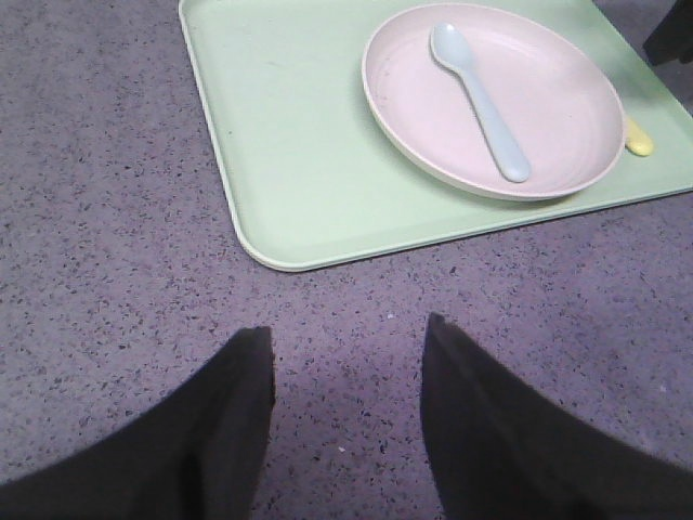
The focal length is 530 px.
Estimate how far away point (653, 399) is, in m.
0.31
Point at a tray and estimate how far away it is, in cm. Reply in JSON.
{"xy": [321, 190], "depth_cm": 35.0}
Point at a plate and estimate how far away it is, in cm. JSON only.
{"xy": [559, 105], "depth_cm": 42.6}
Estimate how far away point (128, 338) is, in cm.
27.8
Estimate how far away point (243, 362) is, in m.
0.10
